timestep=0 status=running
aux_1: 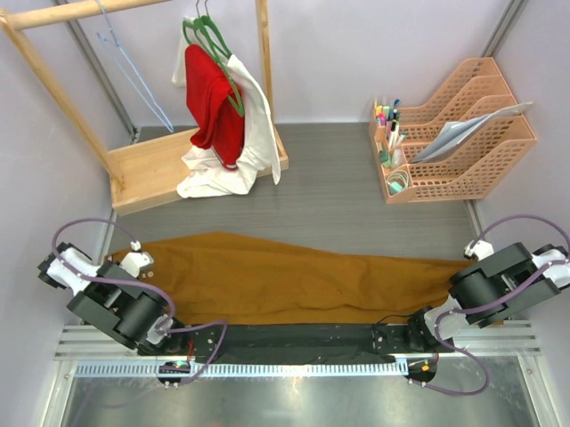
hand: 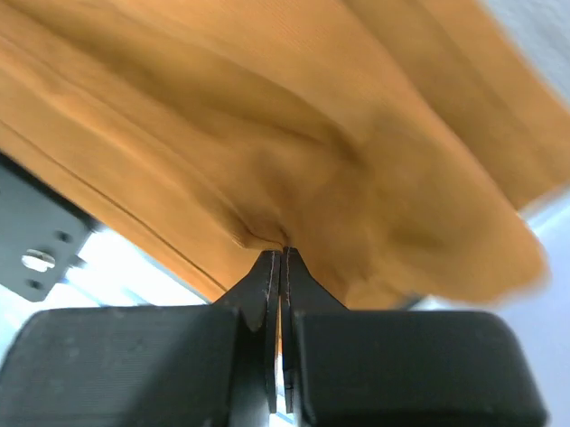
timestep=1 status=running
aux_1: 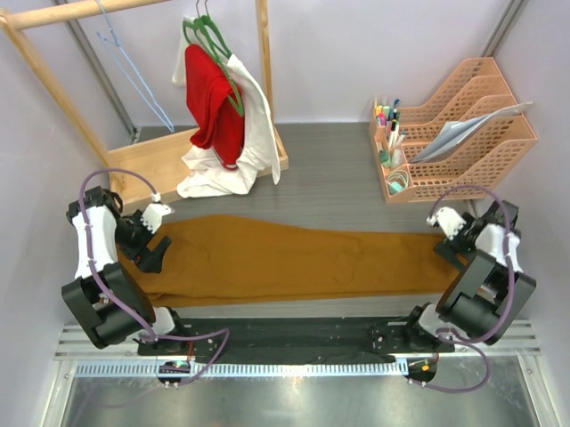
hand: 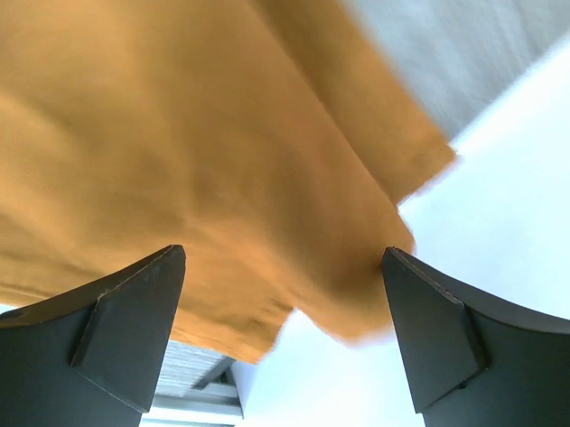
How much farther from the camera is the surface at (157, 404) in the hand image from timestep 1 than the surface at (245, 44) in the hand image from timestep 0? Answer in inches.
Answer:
4.8 inches
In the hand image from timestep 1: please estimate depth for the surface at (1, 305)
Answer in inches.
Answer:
6.4 inches
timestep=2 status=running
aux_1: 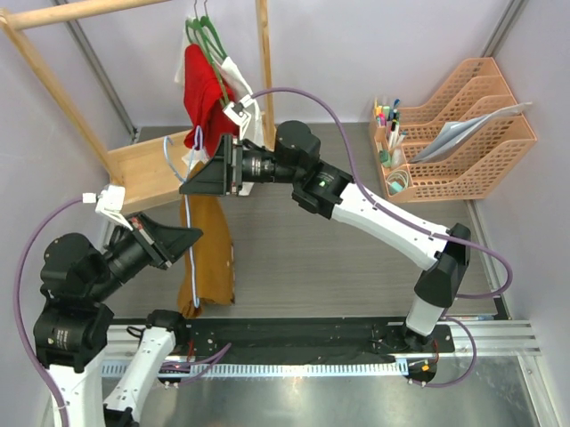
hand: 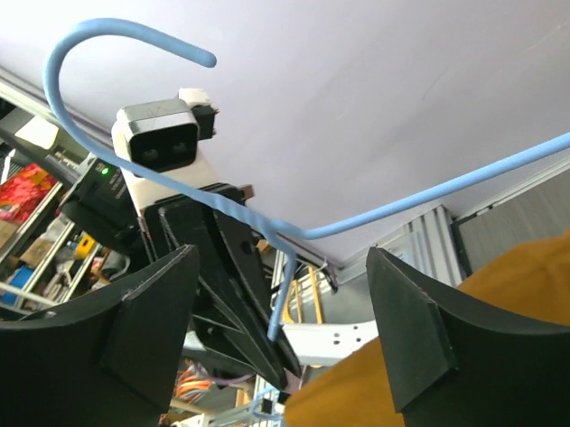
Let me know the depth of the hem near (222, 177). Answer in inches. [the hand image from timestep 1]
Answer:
5.9 inches
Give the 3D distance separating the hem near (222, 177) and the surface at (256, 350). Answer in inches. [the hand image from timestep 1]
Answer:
5.0 inches
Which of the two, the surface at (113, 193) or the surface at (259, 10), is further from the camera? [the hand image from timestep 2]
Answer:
the surface at (259, 10)
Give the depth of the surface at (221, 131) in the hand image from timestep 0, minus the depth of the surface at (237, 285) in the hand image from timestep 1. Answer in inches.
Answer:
-1.7 inches
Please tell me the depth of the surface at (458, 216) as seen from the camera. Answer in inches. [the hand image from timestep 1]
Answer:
9.1 inches
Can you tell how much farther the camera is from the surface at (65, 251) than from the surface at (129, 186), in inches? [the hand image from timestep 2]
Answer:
124.3 inches
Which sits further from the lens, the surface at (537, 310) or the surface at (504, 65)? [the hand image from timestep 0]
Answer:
the surface at (537, 310)
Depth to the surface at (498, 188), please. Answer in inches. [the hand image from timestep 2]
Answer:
23.8 inches
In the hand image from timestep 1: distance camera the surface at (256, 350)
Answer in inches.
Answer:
8.9 inches
